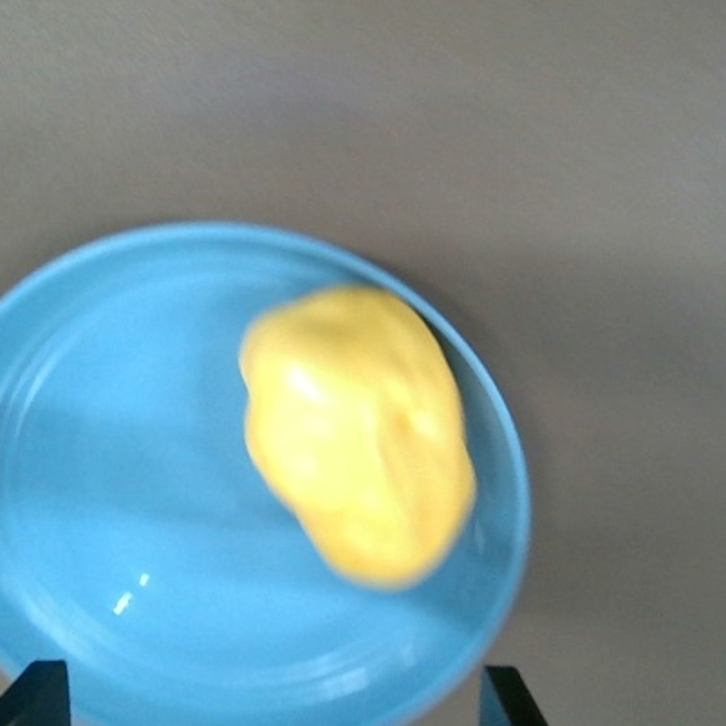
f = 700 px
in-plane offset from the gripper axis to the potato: 18 mm to the right and 55 mm up
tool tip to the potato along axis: 24 mm
